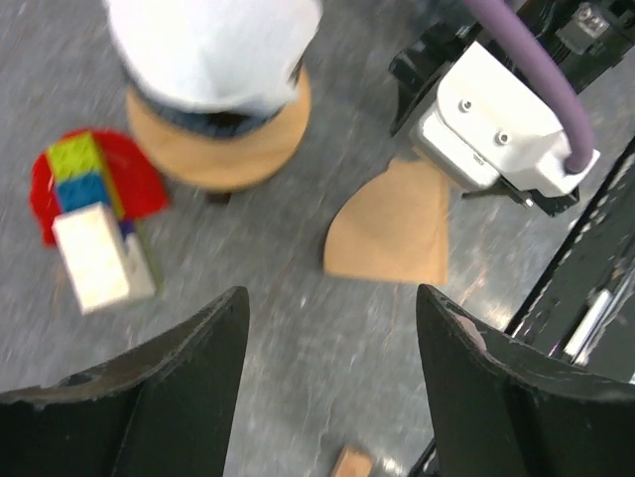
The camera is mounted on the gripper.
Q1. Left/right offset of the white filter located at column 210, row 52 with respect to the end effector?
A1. Should be 6 cm to the left.

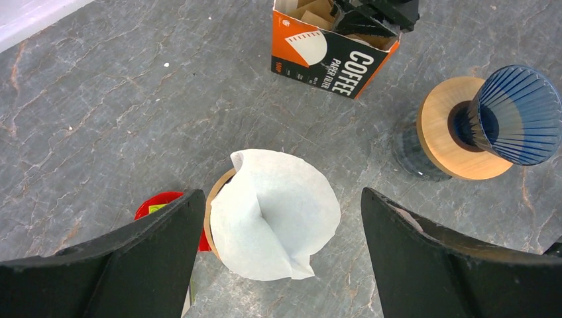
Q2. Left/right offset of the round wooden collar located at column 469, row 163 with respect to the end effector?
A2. Should be 20 cm to the right.

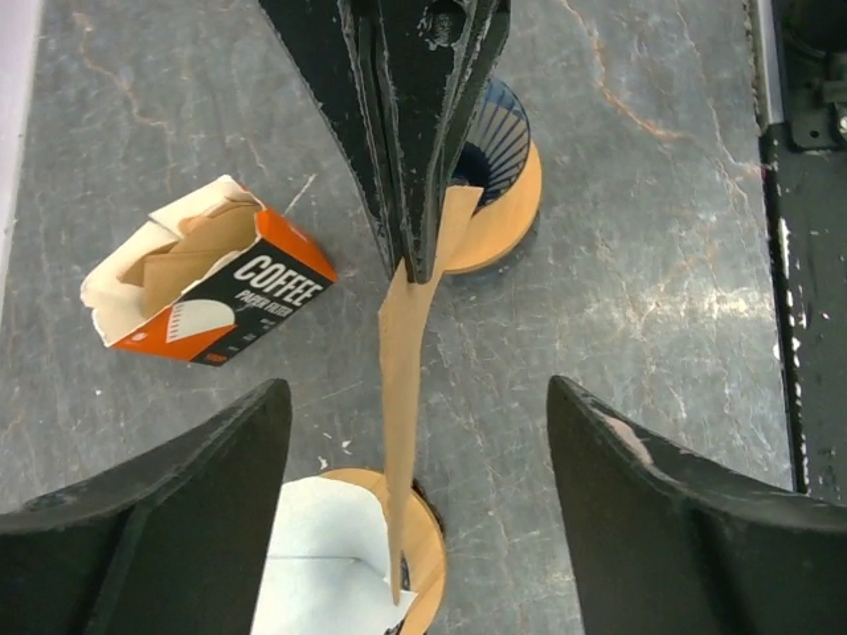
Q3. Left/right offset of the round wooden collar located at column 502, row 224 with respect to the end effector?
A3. Should be 5 cm to the right.

